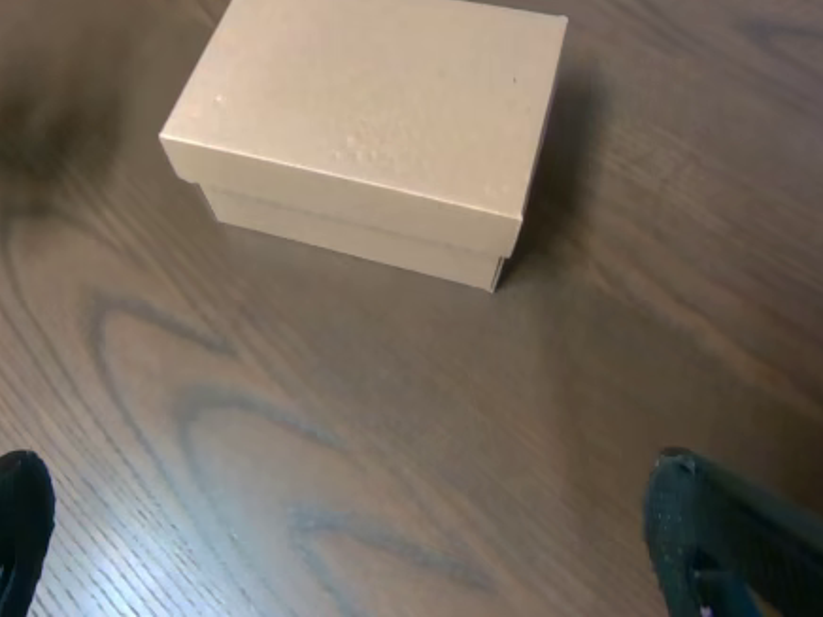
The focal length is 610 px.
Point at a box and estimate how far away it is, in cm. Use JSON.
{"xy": [353, 133], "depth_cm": 31.4}
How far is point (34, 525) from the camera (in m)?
0.093
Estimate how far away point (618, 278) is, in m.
0.380
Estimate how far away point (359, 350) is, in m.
0.379
